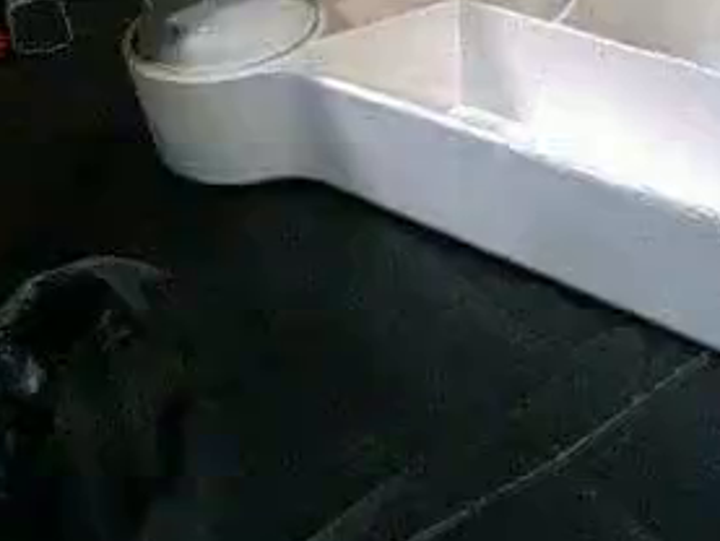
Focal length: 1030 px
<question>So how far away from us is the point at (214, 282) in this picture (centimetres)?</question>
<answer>27.7</answer>
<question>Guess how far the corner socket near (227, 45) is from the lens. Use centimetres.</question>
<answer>28.0</answer>
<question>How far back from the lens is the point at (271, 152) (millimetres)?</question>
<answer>295</answer>
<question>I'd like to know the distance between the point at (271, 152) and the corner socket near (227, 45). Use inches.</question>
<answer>1.3</answer>
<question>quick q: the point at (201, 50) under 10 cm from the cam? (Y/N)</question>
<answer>N.</answer>
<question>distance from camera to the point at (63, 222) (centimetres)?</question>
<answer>30.3</answer>
